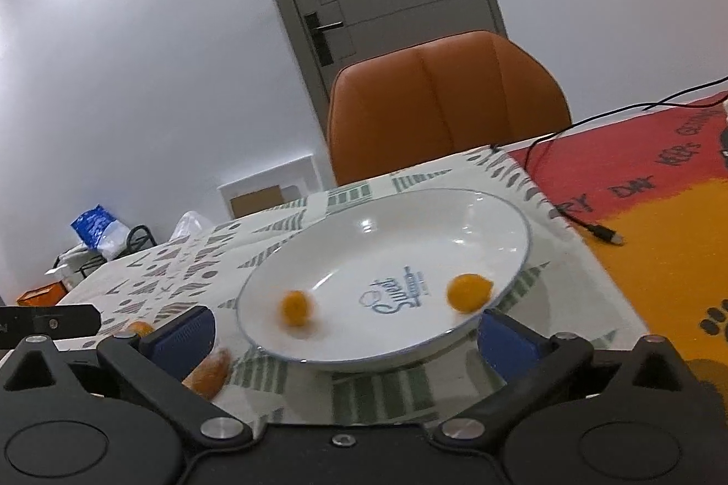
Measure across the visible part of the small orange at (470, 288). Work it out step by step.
Real span ≈ 2.5 cm
Edges: (457, 310), (479, 275)
Span in the image = sqrt((479 - 457)^2 + (310 - 275)^2) = 41 px
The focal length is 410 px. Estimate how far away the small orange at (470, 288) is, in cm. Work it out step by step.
Distance from the camera = focal length * real span / span in the image = 410 * 2.5 / 41 = 25.0 cm
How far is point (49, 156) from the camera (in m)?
1.810
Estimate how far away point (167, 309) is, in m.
0.373
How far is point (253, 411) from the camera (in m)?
0.224
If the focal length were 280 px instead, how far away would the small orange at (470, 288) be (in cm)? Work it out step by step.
Distance from the camera = focal length * real span / span in the image = 280 * 2.5 / 41 = 17.1 cm
